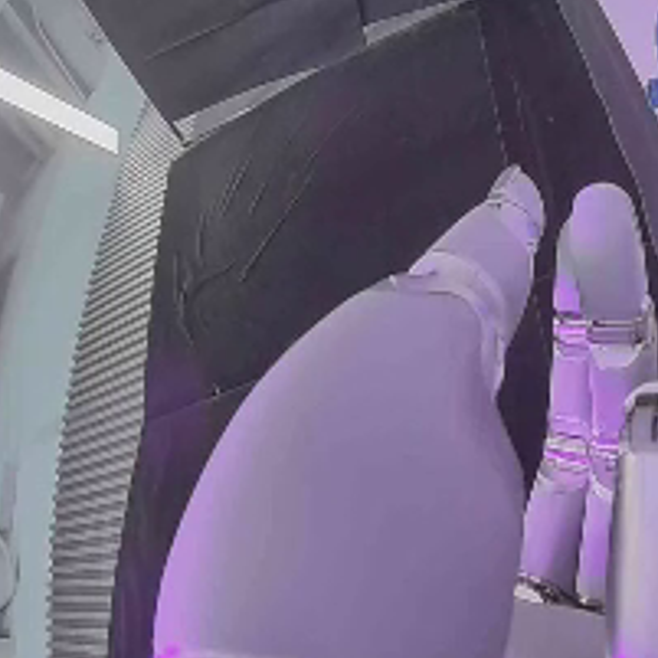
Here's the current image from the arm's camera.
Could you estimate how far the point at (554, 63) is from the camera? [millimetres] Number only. 960
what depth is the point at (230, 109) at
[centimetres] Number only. 162.9
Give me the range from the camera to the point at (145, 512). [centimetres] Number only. 123.5
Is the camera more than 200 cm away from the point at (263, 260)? no
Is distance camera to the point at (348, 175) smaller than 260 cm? yes
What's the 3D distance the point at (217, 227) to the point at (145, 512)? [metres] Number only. 0.698
